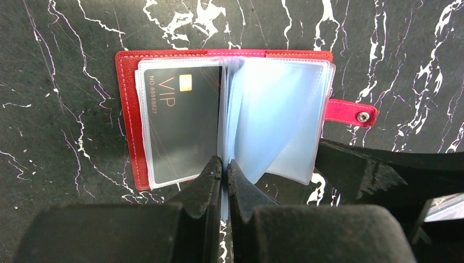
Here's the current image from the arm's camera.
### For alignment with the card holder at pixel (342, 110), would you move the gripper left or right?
right

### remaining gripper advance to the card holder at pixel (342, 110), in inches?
~2.5 in

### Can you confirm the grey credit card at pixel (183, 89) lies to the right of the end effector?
no

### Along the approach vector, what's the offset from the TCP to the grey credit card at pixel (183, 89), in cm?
~4.7 cm

